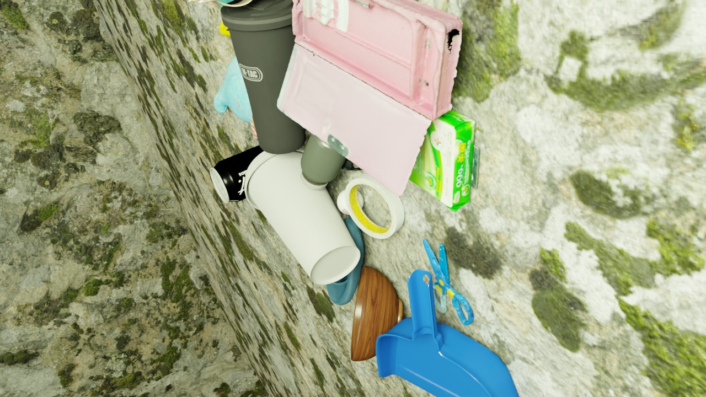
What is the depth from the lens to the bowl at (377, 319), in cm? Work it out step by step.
Edges: (371, 267), (359, 361)
Real size across the line of sight ≈ 14.9 cm
Apparent size = √((371 − 359)² + (361 − 267)²) = 95 px
Focal length ≈ 510 px
Distance from the camera = focal length × real size ÷ apparent size = 510 × 14.9 ÷ 95 = 80.0 cm
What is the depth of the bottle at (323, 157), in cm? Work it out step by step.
Edges: (303, 149), (338, 172)
Real size across the line of sight ≈ 6.1 cm
Apparent size = √((338 − 303)² + (172 − 149)²) = 42 px
Distance from the camera = focal length × real size ÷ apparent size = 510 × 6.1 ÷ 42 = 74.1 cm
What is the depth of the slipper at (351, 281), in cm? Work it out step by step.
Edges: (356, 224), (335, 304)
Real size across the line of sight ≈ 14.0 cm
Apparent size = √((356 − 335)² + (304 − 224)²) = 83 px
Distance from the camera = focal length × real size ÷ apparent size = 510 × 14.0 ÷ 83 = 86.0 cm
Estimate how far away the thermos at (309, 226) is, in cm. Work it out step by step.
Edges: (258, 154), (341, 279)
Real size across the line of sight ≈ 23.6 cm
Apparent size = √((341 − 258)² + (279 − 154)²) = 150 px
Distance from the camera = focal length × real size ÷ apparent size = 510 × 23.6 ÷ 150 = 80.2 cm
